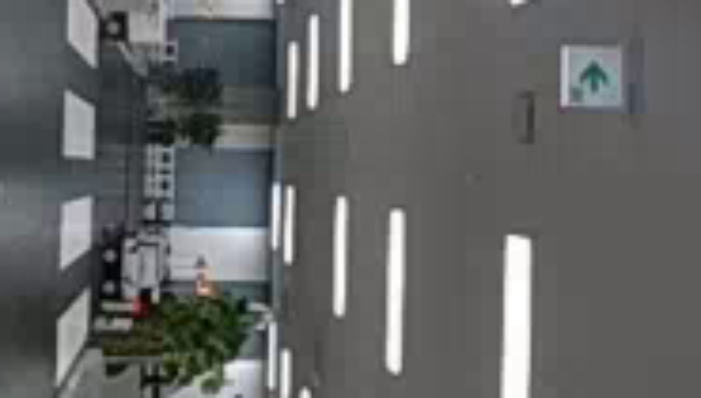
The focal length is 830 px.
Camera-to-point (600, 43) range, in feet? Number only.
11.6
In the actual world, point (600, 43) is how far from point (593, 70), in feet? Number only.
1.2
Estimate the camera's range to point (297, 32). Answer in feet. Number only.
31.7
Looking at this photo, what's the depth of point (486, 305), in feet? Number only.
15.7
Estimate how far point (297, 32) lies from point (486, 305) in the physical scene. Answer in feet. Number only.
18.5
